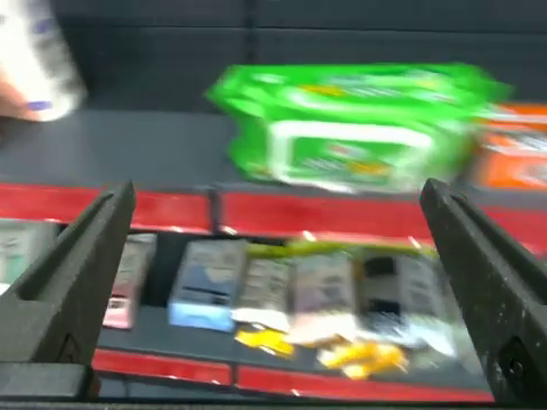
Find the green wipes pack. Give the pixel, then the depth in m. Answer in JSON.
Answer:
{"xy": [357, 120], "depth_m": 0.285}

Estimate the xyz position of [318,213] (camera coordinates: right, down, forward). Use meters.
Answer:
(0.040, 0.008, 0.353)

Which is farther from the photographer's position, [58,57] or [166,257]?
[166,257]

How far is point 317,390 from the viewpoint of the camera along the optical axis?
62.3 cm

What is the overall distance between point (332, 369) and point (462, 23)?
54.2cm

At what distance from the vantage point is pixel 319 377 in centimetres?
62.5

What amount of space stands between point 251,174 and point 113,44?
36.0 centimetres

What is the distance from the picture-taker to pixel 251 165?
0.341 m

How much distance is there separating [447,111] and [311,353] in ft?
1.610

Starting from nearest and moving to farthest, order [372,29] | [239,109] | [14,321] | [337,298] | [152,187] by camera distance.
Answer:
1. [14,321]
2. [239,109]
3. [152,187]
4. [372,29]
5. [337,298]

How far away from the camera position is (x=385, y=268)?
66.5 centimetres

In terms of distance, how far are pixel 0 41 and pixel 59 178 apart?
0.501ft

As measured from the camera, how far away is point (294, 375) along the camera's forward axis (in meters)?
0.629

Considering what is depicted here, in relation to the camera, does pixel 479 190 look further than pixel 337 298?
No

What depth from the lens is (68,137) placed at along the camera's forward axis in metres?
0.423

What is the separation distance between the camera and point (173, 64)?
55.3 cm

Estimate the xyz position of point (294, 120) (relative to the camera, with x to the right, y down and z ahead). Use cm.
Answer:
(1.5, -6.4, 28.9)

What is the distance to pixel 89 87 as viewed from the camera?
1.659 ft
